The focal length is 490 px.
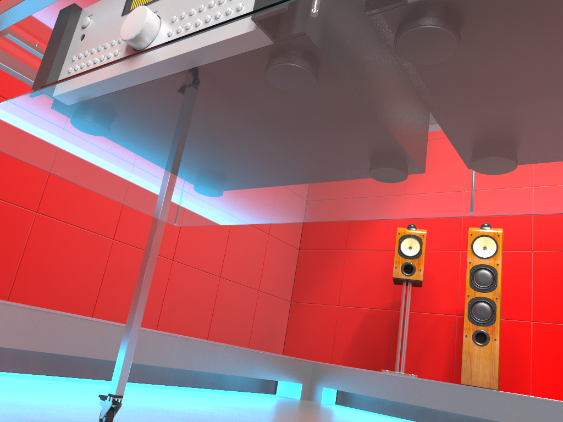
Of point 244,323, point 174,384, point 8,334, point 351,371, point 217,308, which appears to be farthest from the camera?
point 244,323

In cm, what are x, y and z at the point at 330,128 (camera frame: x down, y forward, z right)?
(-10, 58, 6)

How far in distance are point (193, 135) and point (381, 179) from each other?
272 millimetres

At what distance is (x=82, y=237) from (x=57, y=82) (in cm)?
242

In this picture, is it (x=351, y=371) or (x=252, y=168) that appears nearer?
(x=252, y=168)

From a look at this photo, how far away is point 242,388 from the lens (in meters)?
2.99

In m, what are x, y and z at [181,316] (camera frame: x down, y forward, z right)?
(0.74, 3.41, -0.70)

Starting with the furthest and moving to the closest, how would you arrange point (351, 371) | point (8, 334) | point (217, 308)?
point (217, 308), point (351, 371), point (8, 334)

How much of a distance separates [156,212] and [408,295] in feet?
8.60

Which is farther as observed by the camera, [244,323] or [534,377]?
[244,323]

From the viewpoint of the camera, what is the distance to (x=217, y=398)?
7.46 feet

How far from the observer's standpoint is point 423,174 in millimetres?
660

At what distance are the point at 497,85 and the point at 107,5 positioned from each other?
508 millimetres

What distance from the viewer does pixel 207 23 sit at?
506mm

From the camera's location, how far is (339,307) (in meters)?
4.20

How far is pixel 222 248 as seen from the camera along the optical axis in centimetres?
378

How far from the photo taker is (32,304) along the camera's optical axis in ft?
8.42

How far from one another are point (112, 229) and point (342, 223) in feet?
7.16

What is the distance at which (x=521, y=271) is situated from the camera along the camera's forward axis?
137 inches

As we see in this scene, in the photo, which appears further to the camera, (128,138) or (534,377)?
(534,377)

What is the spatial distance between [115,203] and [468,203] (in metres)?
2.62

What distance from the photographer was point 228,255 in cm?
383

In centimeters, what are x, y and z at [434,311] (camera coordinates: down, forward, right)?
(77, 373, 117)
